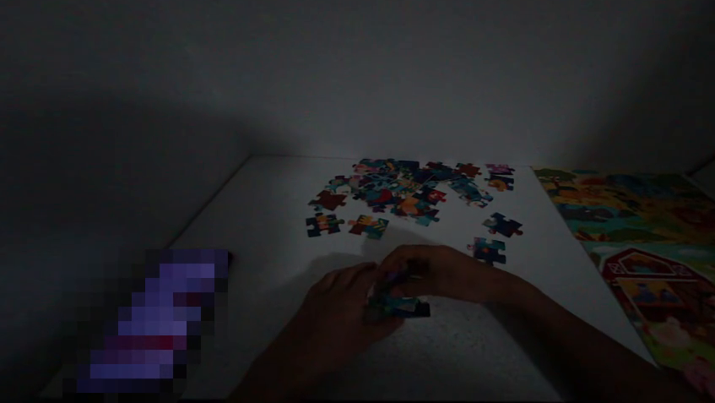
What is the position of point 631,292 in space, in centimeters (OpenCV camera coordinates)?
(34.0, 15.3, 27.2)

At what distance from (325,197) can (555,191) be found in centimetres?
41.2

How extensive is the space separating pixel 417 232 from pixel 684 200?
0.522m

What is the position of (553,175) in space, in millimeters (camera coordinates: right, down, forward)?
(389, -68, 459)

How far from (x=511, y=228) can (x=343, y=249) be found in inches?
9.94

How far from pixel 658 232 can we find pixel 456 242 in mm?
334

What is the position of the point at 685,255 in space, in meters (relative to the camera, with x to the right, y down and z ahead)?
(0.475, 0.106, 0.301)

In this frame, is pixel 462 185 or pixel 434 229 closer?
pixel 434 229

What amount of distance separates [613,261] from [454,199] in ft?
0.819

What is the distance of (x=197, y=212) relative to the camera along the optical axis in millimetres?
455

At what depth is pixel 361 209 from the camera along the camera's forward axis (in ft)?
1.398

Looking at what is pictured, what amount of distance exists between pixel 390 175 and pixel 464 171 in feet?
0.491

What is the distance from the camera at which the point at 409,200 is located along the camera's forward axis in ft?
1.414

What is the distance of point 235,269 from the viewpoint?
36.2cm

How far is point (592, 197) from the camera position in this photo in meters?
0.405

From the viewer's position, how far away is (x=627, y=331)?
24.4 cm

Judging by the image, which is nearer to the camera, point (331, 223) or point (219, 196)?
point (331, 223)

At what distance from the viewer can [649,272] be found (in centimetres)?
29.0

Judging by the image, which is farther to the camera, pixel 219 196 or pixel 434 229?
pixel 219 196

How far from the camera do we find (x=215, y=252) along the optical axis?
0.379 metres

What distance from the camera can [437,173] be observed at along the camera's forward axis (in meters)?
0.482
